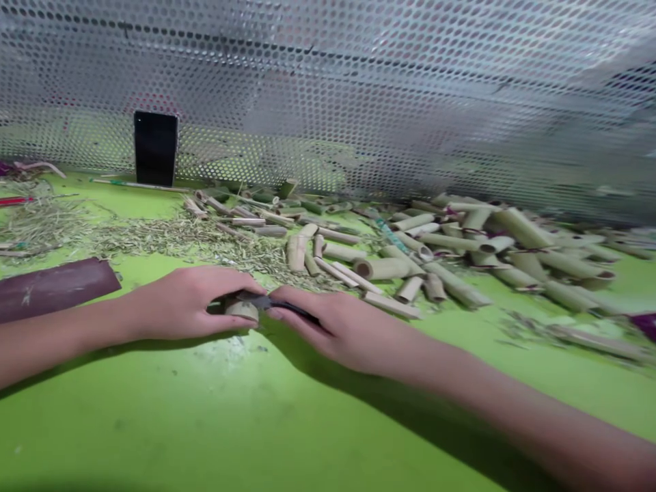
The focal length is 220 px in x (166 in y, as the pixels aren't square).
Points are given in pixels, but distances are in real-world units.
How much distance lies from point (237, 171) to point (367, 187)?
29.3 cm

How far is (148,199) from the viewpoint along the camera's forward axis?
305mm

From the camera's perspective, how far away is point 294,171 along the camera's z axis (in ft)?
1.57

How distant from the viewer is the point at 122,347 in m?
0.14

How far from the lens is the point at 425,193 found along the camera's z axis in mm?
667

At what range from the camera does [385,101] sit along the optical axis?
0.41 m

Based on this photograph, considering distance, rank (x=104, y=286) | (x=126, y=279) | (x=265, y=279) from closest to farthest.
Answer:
(x=104, y=286) < (x=126, y=279) < (x=265, y=279)

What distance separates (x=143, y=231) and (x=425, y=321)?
1.326 feet

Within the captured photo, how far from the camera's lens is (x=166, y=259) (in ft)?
0.79

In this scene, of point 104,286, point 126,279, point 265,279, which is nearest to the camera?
point 104,286

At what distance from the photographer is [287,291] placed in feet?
0.76

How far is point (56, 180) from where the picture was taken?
0.736ft

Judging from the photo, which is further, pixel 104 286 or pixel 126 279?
pixel 126 279

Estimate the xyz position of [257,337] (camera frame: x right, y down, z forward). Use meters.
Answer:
(-0.064, 0.128, 0.230)

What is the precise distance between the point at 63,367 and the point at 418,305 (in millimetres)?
418

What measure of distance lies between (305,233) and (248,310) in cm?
22.8

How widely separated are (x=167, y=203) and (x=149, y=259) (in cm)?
17.1

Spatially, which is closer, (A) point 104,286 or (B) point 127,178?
(A) point 104,286

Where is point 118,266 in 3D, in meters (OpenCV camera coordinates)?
(-0.236, 0.038, 0.191)

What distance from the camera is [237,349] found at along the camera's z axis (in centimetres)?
20.7

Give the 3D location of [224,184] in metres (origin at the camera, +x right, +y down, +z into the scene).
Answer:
(-0.185, -0.171, 0.416)

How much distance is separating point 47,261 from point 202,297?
8.57 inches
